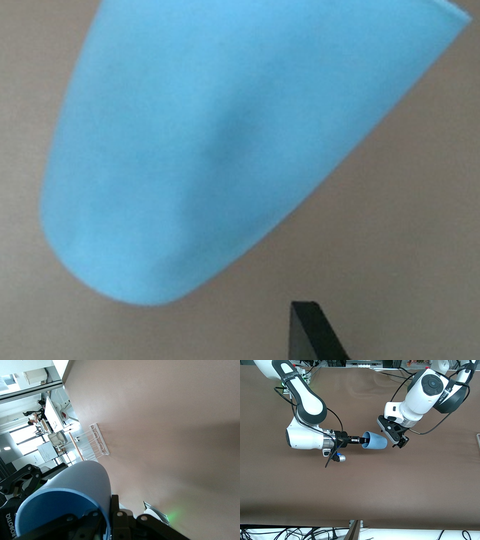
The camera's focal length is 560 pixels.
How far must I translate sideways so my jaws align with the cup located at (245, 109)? right: 4.0 cm
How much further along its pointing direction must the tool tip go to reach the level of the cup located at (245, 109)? 4.4 cm
